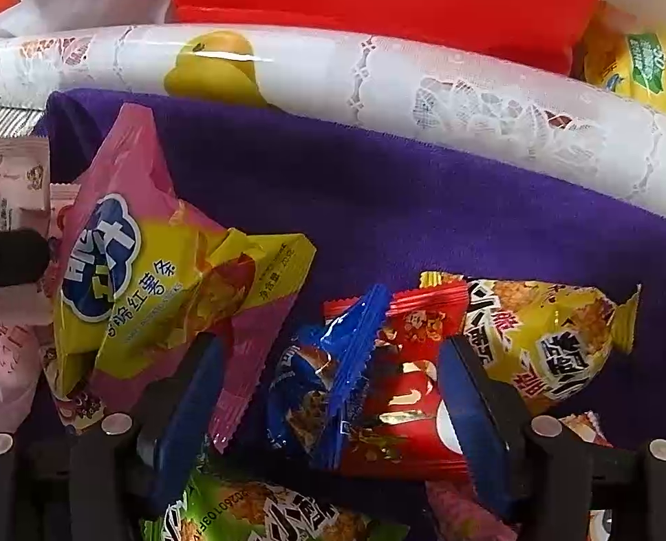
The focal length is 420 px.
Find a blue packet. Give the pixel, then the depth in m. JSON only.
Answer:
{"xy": [323, 384], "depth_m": 0.123}

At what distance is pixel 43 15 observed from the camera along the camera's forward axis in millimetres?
183

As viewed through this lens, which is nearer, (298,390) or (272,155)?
(298,390)

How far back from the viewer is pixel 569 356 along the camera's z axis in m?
0.110

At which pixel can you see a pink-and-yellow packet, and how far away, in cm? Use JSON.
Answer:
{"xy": [144, 288], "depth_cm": 10.7}

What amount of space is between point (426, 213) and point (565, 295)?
7.3 cm

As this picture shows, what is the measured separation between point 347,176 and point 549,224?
89 mm

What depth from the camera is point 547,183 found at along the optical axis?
15.4 centimetres

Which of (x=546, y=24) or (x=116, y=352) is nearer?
(x=116, y=352)

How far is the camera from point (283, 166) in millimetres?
185

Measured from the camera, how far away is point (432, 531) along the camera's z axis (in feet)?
0.432

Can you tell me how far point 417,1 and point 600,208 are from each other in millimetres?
120

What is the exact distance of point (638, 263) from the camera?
14.5 cm

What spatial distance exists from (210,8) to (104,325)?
185 mm

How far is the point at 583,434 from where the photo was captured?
0.095m

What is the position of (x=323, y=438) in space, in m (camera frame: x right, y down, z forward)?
(-0.003, 0.048, 0.115)

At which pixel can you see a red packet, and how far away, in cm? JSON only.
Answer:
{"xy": [406, 405], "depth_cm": 12.5}

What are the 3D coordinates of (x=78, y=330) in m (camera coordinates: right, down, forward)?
(-0.075, 0.019, 0.109)

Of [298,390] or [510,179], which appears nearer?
[298,390]

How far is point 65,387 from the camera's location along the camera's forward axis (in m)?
0.119
